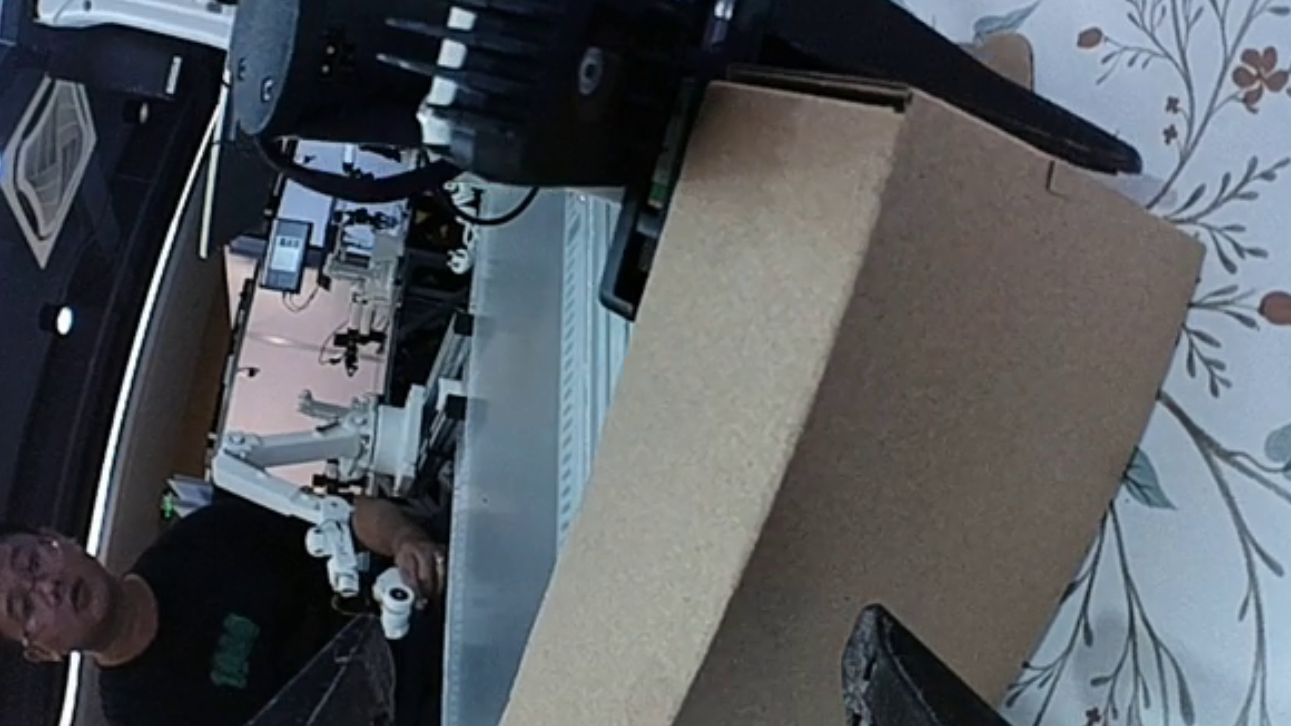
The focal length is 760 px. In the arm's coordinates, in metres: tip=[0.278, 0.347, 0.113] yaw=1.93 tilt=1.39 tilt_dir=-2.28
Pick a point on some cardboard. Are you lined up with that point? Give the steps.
Cardboard: at (909, 324)
Spot straight below the gripper: (776, 651)
Offset right in the image ~ 0.032 m
Offset up in the image ~ 0.040 m
Image right, in the arm's axes = (cos(yaw), sin(yaw)) = (cos(1.93), sin(1.93)) = (-0.352, 0.936)
Image up, in the arm's axes = (-sin(yaw), cos(yaw)) = (-0.936, -0.352)
Move = offset right * image right + offset up * image up = 0.032 * (-0.352, 0.936) + 0.040 * (-0.936, -0.352) = (-0.049, 0.016) m
Target = tip + move = (0.278, 0.347) + (-0.049, 0.016) = (0.229, 0.363) m
Length of the move = sqrt((-0.049)**2 + 0.016**2) = 0.052 m
Lined up (within 0.02 m)? 0.052 >= 0.02, so no
